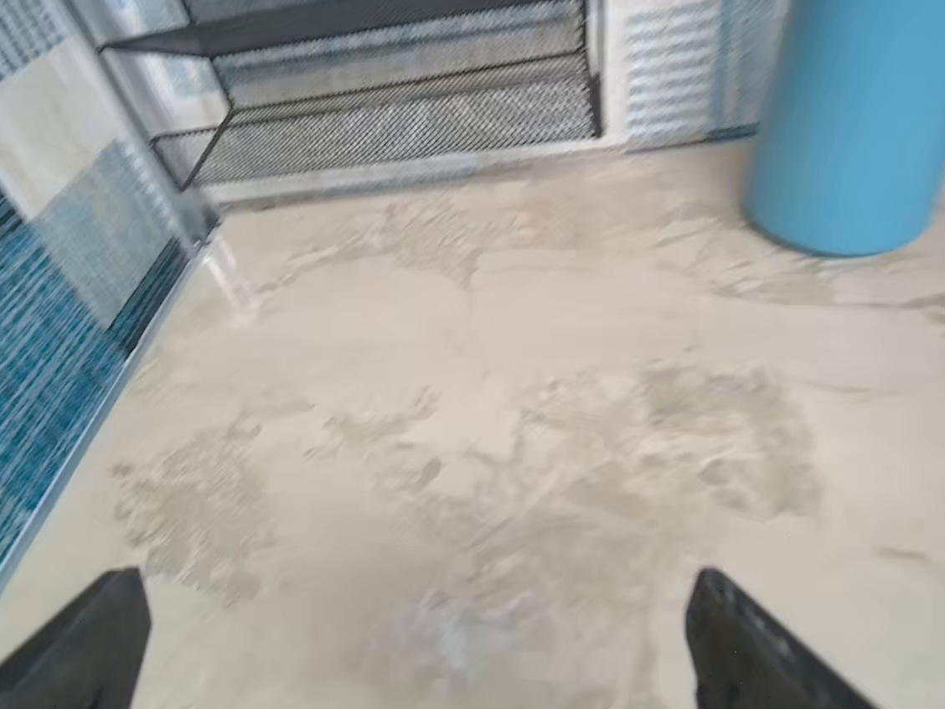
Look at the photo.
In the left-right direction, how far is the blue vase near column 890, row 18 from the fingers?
right by 22.9 centimeters
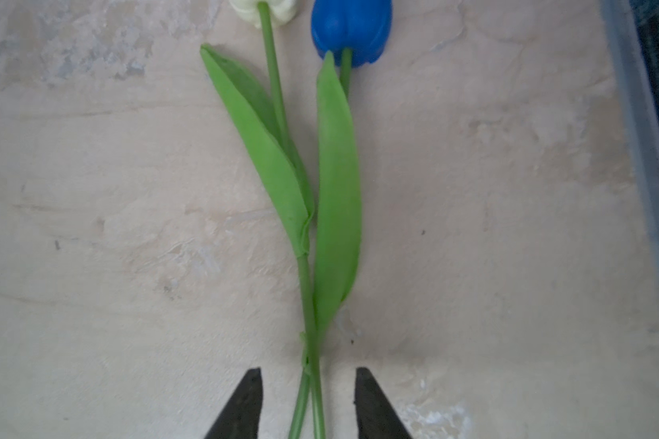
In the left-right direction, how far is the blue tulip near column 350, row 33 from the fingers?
right by 2.0 centimeters
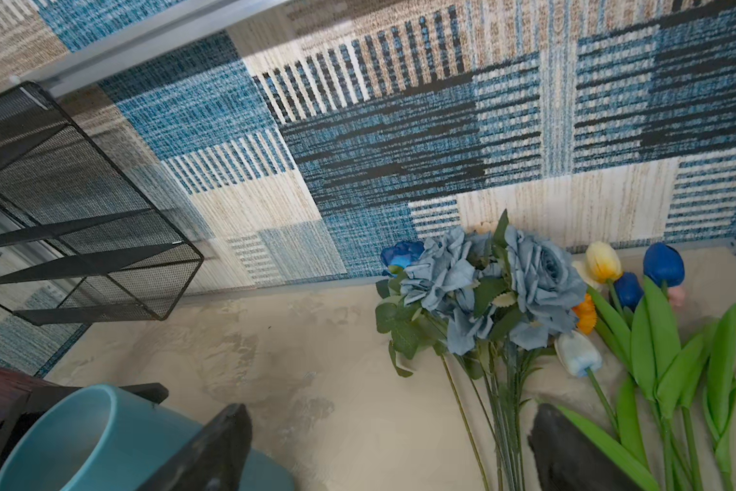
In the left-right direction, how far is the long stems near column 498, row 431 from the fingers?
right by 10.9 centimeters
